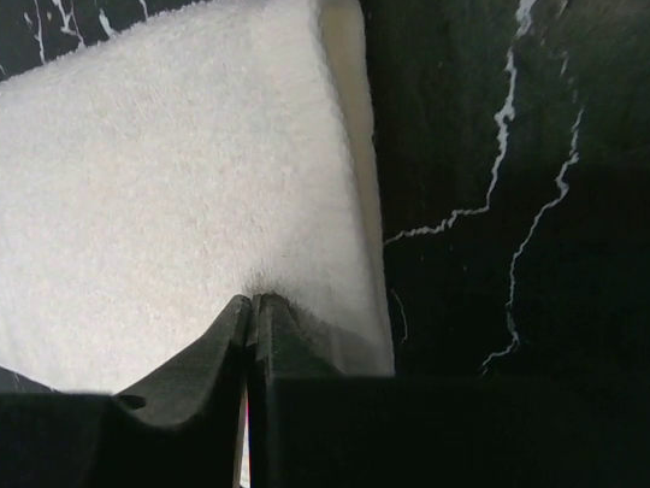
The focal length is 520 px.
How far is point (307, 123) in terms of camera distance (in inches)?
4.54

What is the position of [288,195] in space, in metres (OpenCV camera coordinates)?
(-0.009, -0.012, 0.127)

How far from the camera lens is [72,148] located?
175 millimetres

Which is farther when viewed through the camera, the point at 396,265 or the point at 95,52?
the point at 95,52

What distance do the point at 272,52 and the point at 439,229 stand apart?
0.173 feet

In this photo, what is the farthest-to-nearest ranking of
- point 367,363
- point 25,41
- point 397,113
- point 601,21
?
point 25,41, point 367,363, point 397,113, point 601,21

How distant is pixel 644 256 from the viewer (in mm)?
95

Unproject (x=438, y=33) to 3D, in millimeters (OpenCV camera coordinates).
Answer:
(21, -40, 100)

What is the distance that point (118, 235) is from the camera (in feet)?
0.585

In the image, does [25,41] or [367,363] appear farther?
[25,41]

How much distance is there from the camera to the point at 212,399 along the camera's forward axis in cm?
7.4

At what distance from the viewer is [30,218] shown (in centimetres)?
21.4

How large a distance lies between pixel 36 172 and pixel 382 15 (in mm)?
156

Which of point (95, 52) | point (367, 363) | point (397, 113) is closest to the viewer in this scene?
point (397, 113)

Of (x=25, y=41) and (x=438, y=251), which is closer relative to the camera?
(x=438, y=251)

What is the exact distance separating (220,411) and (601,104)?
0.264 feet

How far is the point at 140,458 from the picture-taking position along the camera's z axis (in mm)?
44

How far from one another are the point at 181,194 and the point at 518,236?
0.092 metres

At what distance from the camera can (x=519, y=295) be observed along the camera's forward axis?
110 millimetres

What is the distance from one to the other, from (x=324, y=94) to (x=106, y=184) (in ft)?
0.314

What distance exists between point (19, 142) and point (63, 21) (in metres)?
0.056

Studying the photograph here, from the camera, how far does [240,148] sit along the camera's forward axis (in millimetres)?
130

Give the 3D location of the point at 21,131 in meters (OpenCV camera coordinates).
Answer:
(-0.117, -0.043, 0.191)
